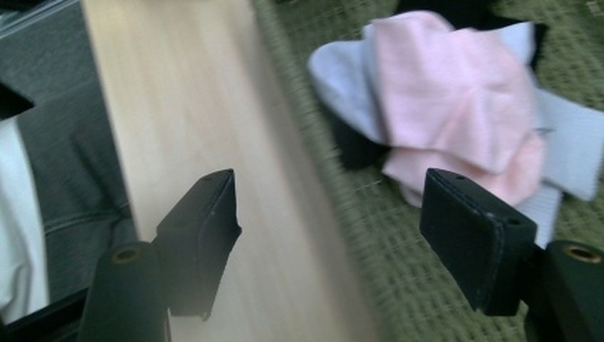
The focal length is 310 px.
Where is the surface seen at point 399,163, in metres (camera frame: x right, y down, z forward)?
(0.069, -0.006, 0.216)

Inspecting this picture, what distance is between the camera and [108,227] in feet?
1.230

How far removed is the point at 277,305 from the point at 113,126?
8.69 inches

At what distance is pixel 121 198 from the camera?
403 mm

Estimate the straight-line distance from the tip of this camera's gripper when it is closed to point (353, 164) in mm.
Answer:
135

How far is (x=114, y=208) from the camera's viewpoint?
1.299 ft

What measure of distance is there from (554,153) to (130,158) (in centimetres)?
34.2

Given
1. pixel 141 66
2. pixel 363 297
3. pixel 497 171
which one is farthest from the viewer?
pixel 141 66

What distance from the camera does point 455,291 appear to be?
0.223 meters

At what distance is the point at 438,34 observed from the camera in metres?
0.201

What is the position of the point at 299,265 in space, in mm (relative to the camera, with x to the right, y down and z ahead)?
(-1, 74, 243)

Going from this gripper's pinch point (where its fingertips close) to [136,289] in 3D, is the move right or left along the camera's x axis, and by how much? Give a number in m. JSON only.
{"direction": "left", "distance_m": 0.040}

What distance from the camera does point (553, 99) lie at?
0.759ft

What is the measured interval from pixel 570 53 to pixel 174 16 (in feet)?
1.149

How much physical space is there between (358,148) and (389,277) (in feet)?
0.326

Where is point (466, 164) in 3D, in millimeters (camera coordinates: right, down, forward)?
(110, -5, 204)

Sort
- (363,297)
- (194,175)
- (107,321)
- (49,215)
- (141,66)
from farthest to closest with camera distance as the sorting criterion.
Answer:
(49,215) > (141,66) > (194,175) > (363,297) > (107,321)

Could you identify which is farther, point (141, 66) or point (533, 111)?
point (141, 66)

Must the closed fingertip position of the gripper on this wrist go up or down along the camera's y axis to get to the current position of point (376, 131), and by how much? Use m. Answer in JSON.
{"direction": "up", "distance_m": 0.038}

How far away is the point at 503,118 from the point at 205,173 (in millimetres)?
228

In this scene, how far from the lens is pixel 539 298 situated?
0.064 m

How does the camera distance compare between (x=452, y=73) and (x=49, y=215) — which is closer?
(x=452, y=73)

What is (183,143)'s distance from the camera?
10.85 inches

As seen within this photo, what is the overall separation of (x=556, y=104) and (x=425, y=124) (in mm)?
110

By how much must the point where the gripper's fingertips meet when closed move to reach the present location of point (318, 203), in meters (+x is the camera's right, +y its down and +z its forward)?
(0.005, 0.017, 0.139)

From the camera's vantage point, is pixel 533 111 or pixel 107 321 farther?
pixel 533 111

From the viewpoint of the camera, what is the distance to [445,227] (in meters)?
0.088
